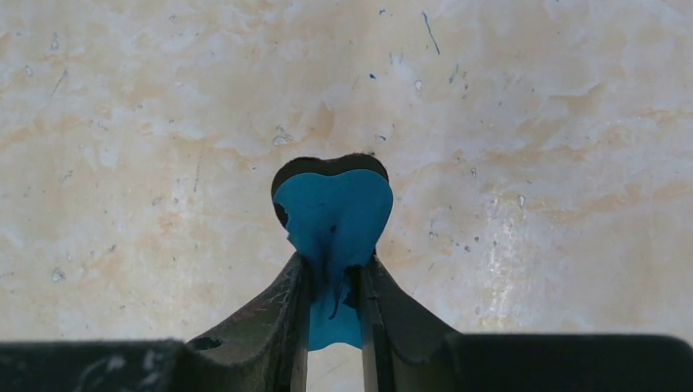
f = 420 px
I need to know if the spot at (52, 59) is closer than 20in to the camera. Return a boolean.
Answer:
True
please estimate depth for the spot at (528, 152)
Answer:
9.0in.
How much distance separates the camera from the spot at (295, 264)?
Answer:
5.0in.
